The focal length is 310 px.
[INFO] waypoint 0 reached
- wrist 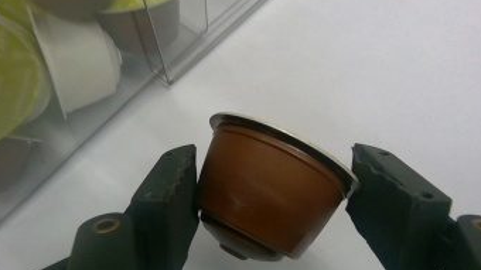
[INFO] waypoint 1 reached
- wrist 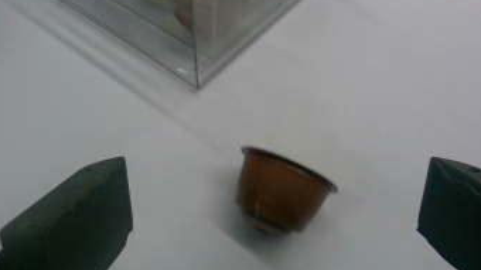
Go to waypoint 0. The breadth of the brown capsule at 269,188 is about 3.6 cm.
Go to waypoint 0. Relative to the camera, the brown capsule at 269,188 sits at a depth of 7.5 cm.
